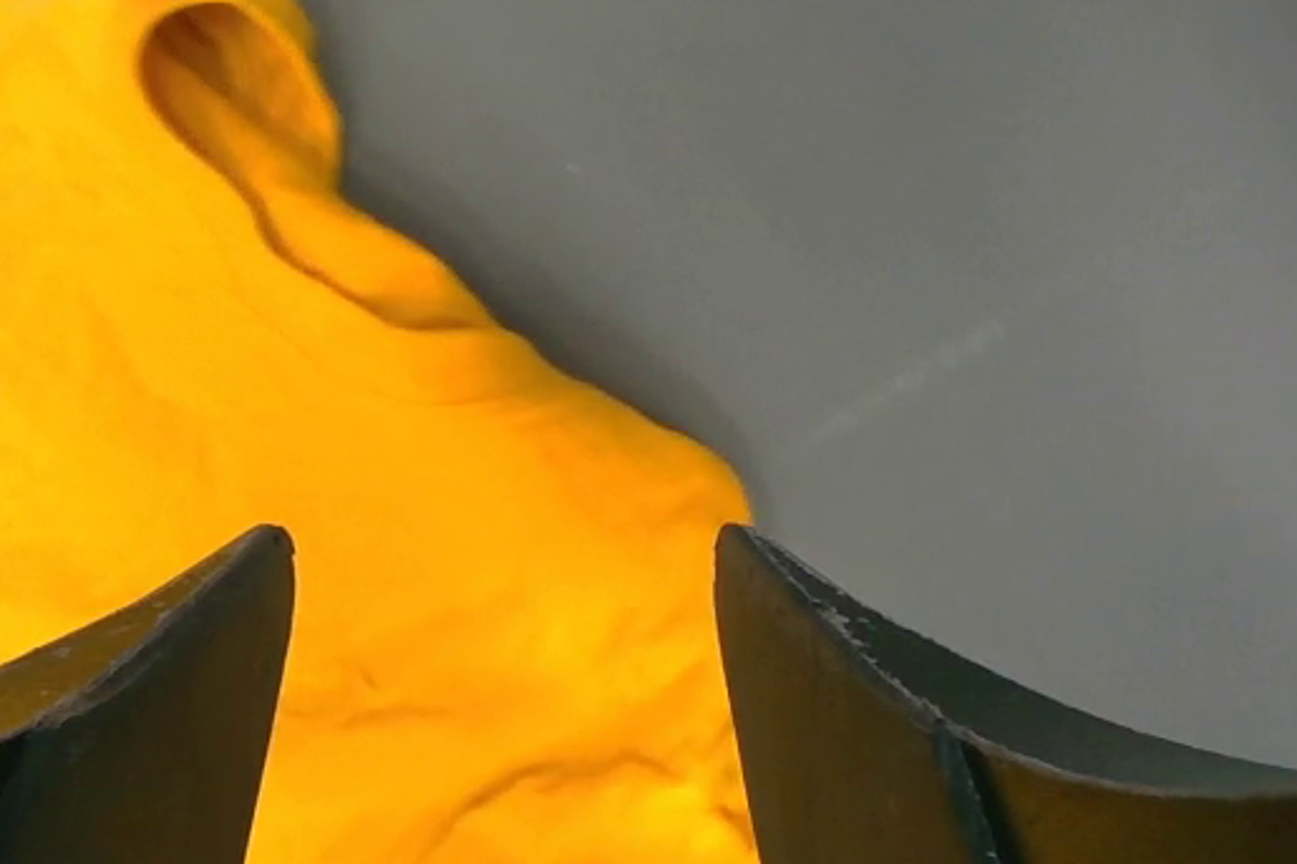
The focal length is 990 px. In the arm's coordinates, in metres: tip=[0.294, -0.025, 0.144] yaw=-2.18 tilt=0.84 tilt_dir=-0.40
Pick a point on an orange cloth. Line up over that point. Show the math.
Orange cloth: pixel (64, 318)
Where the gripper would land: (605, 469)
Gap right in the picture ≈ -0.168 m
Gap up in the picture ≈ 0.040 m
Picture right, in the arm's axes = (cos(yaw), sin(yaw)) = (cos(-2.18), sin(-2.18)) = (-0.572, -0.820)
Picture up, in the arm's axes = (-sin(yaw), cos(yaw)) = (0.820, -0.572)
Move = gap right × picture right + gap up × picture up = -0.168 × (-0.572, -0.820) + 0.040 × (0.820, -0.572) = (0.129, 0.115) m
New position = tip + move = (0.294, -0.025) + (0.129, 0.115) = (0.423, 0.090) m
Length of the move = √(0.129² + 0.115²) = 0.173 m
Lined up before moving (within 0.02 m)? 0.173 ≥ 0.02, so no
